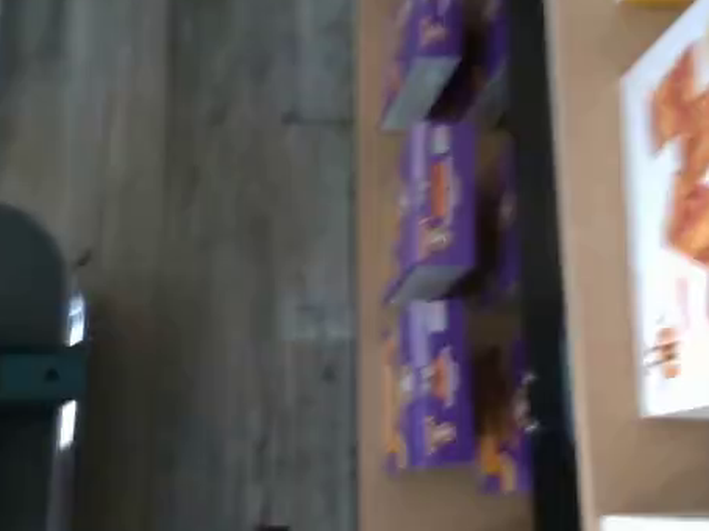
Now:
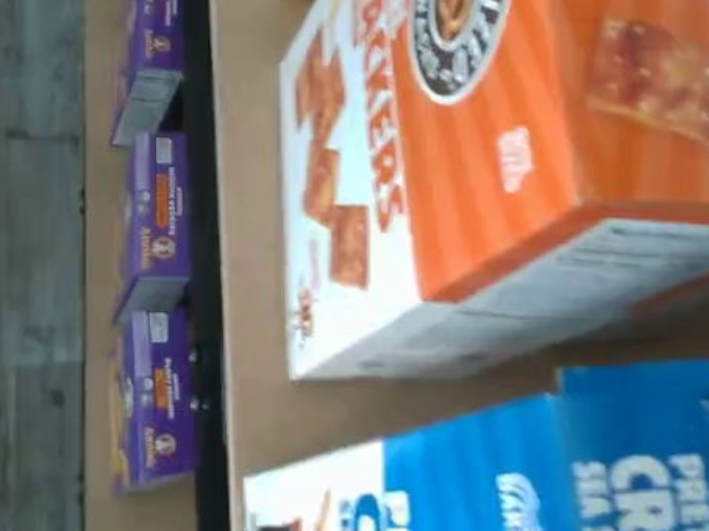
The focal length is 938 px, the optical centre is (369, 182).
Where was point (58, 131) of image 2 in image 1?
[330, 116]
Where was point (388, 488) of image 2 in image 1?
out of view
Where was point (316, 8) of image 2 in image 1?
[682, 24]
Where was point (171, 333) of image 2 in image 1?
[449, 323]
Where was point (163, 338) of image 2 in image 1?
[441, 327]
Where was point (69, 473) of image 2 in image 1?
[342, 446]
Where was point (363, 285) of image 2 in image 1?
out of view
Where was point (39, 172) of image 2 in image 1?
[313, 155]
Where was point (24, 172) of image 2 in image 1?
[299, 155]
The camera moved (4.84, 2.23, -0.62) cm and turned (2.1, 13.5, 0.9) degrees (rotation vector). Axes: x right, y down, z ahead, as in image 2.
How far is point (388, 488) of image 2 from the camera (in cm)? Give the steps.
Match in image 1: out of view, so can't triangulate
Depth ≈ 22.5 cm
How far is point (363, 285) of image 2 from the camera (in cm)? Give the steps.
Match in image 1: out of view, so can't triangulate
Depth ≈ 29.1 cm
